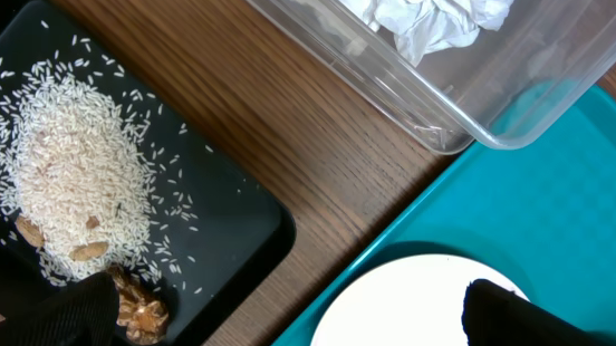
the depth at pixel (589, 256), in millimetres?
307
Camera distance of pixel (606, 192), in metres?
0.301
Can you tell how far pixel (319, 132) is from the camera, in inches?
11.0
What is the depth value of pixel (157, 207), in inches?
10.8
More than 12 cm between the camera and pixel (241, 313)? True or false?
True.
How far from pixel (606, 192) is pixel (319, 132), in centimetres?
23.8
